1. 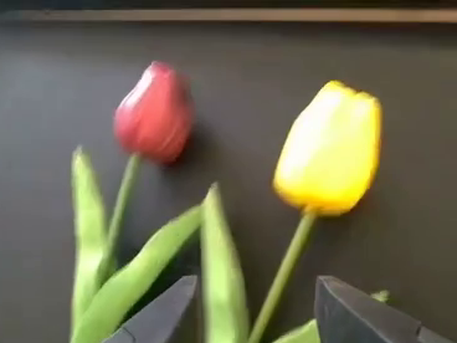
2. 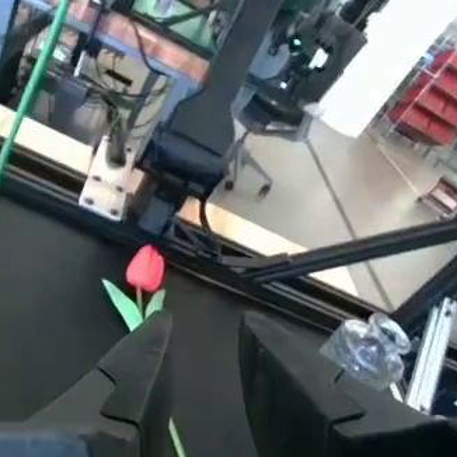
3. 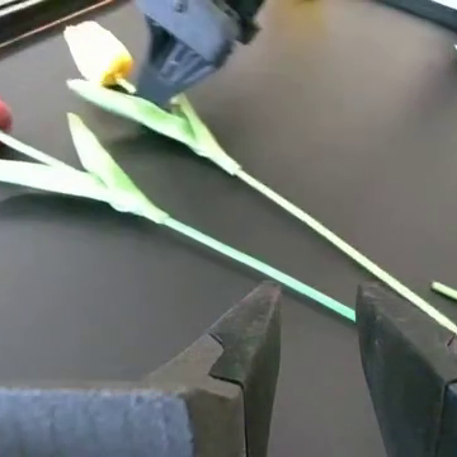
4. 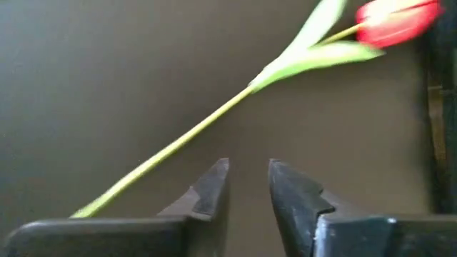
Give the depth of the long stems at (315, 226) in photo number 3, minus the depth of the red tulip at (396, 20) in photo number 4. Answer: 84 mm
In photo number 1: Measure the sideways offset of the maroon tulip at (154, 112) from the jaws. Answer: left by 45 mm
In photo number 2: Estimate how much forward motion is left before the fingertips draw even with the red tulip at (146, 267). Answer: 324 mm
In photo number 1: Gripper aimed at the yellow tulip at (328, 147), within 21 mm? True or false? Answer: false
